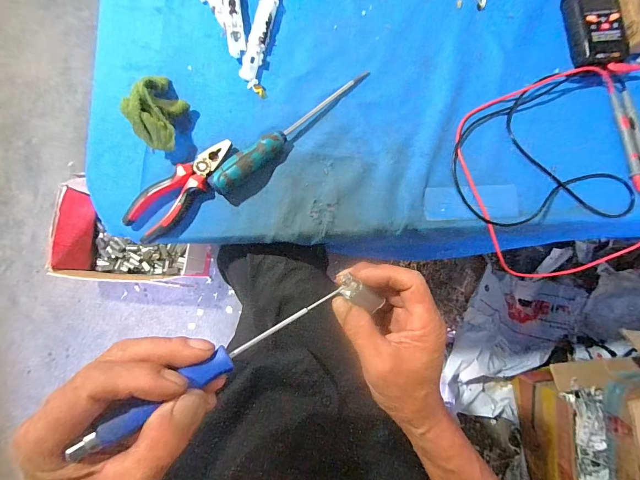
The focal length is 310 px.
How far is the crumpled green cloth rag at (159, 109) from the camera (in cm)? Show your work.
Edge pixels: (131, 89), (175, 145)
Actual span across the line of sight ≈ 8.8 cm
Apparent span = √((175 − 131)² + (145 − 89)²) = 71 px
Distance from the camera = focal length × actual span / apparent span = 310 × 8.8 / 71 = 38.4 cm
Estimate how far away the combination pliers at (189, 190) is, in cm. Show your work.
Edge pixels: (130, 225), (222, 141)
Actual span across the line of sight ≈ 15.5 cm
Apparent span = √((222 − 130)² + (225 − 141)²) = 125 px
Distance from the camera = focal length × actual span / apparent span = 310 × 15.5 / 125 = 38.4 cm
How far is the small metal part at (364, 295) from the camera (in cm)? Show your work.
Edge pixels: (337, 278), (379, 309)
Actual span across the line of sight ≈ 4.4 cm
Apparent span = √((379 − 337)² + (309 − 278)²) = 52 px
Distance from the camera = focal length × actual span / apparent span = 310 × 4.4 / 52 = 26.2 cm
